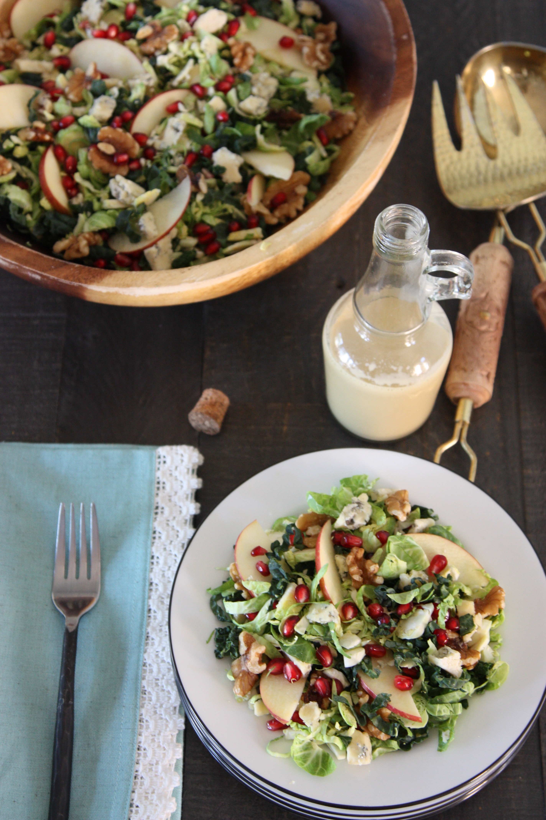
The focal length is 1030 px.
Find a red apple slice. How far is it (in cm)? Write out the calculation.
Pixel: (331, 571)
Edge pixels: (326, 521), (335, 606)
Size in pixels = sqrt((335 - 326)^2 + (606 - 521)^2) = 85 px
Real size ≈ 4.6 cm
Depth = focal length * real size / size in pixels = 1030 * 4.6 / 85 = 55.7 cm
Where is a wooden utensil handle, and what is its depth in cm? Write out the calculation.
Pixel: (481, 326)
Edge pixels: (466, 398), (496, 243)
Size in pixels = sqrt((496 - 466)^2 + (398 - 243)^2) = 158 px
Real size ≈ 10.1 cm
Depth = focal length * real size / size in pixels = 1030 * 10.1 / 158 = 65.8 cm
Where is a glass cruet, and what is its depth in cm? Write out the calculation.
Pixel: (393, 330)
Edge pixels: (367, 438), (422, 213)
Size in pixels = sqrt((422 - 367)^2 + (438 - 213)^2) = 232 px
Real size ≈ 13.7 cm
Depth = focal length * real size / size in pixels = 1030 * 13.7 / 232 = 60.8 cm
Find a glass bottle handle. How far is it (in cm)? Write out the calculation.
Pixel: (451, 282)
Edge pixels: (442, 298), (454, 251)
Size in pixels = sqrt((454 - 442)^2 + (298 - 251)^2) = 49 px
Real size ≈ 2.8 cm
Depth = focal length * real size / size in pixels = 1030 * 2.8 / 49 = 58.9 cm
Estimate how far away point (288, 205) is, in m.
0.670
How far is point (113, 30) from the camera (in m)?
0.705
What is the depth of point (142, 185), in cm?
67.7
